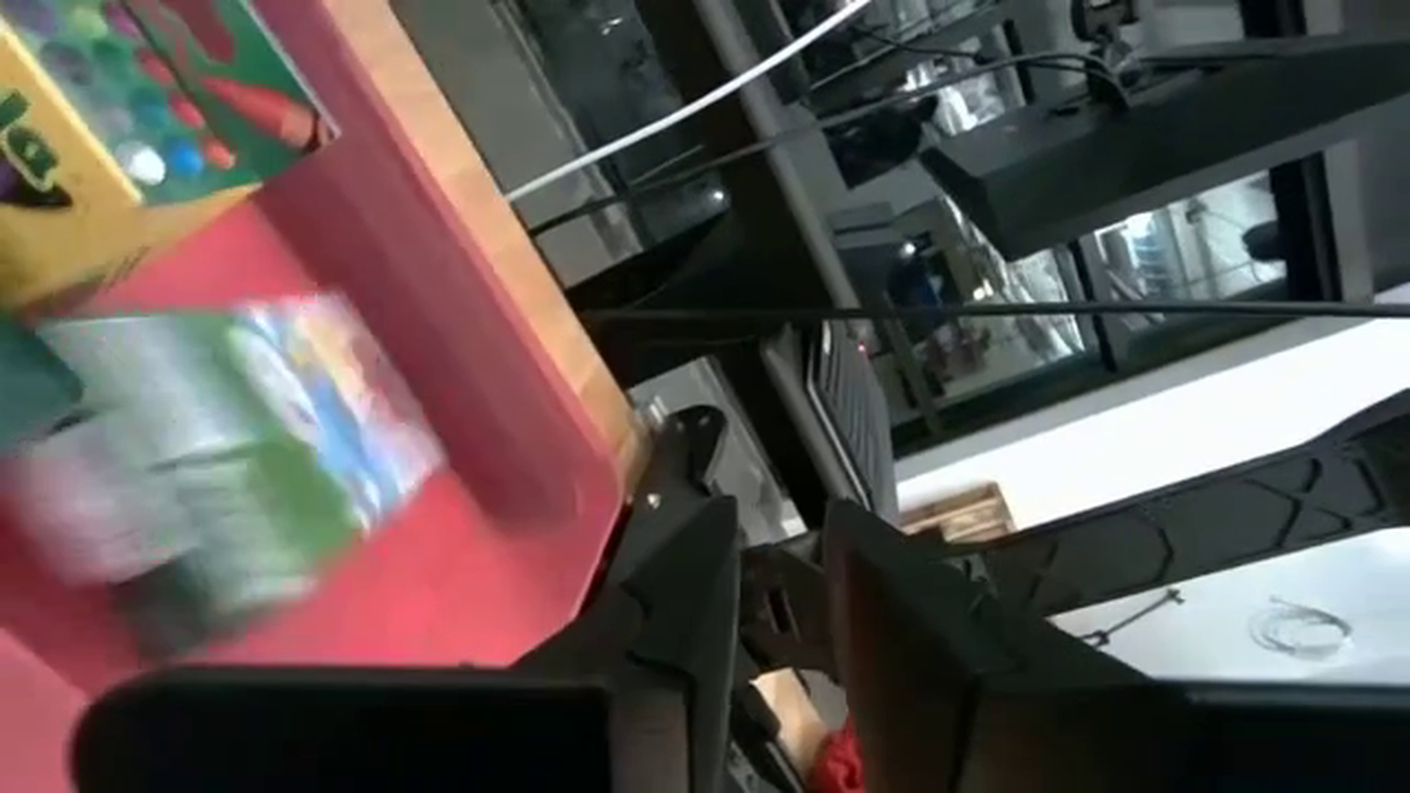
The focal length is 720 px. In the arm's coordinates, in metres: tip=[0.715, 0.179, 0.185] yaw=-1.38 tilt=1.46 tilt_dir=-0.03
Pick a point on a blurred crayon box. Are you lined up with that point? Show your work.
Blurred crayon box: at (212, 461)
Spot straight below the gripper: (204, 742)
Error right in the image ≈ -0.035 m
Error up in the image ≈ 0.058 m
Image right, in the arm's axes = (cos(yaw), sin(yaw)) = (cos(-1.38), sin(-1.38)) = (0.190, -0.982)
Image up, in the arm's axes = (-sin(yaw), cos(yaw)) = (0.982, 0.190)
Move = error right * image right + error up * image up = -0.035 * (0.190, -0.982) + 0.058 * (0.982, 0.190) = (0.050, 0.045) m
Target = tip + move = (0.715, 0.179) + (0.050, 0.045) = (0.765, 0.224) m
Length of the move = sqrt(0.050^2 + 0.045^2) = 0.067 m
Lined up (within 0.02 m)? 0.067 >= 0.02, so no
